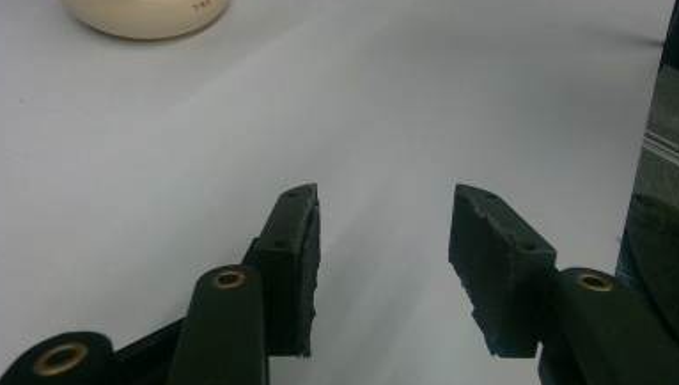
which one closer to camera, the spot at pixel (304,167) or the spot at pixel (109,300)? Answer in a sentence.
Of the spot at pixel (304,167) and the spot at pixel (109,300), nearest the camera position is the spot at pixel (109,300).
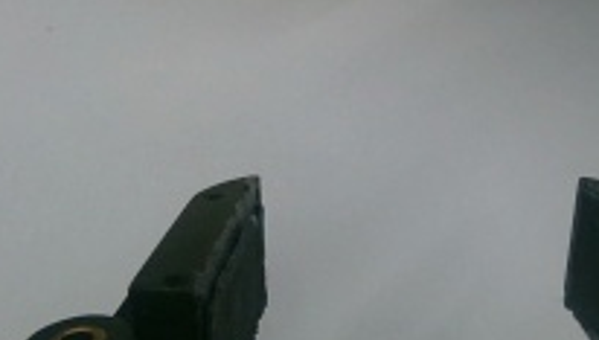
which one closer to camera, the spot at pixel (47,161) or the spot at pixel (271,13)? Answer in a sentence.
Of the spot at pixel (47,161) and the spot at pixel (271,13), nearest the camera position is the spot at pixel (47,161).
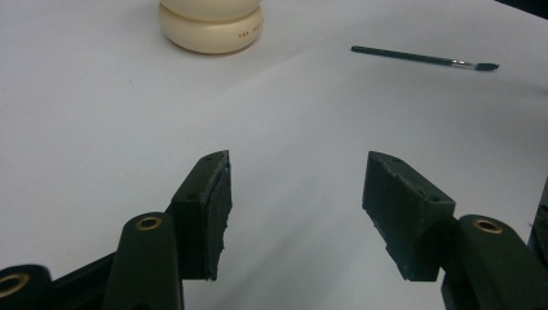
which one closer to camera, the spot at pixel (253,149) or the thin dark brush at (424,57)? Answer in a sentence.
Of the spot at pixel (253,149) and the thin dark brush at (424,57), nearest the camera position is the spot at pixel (253,149).
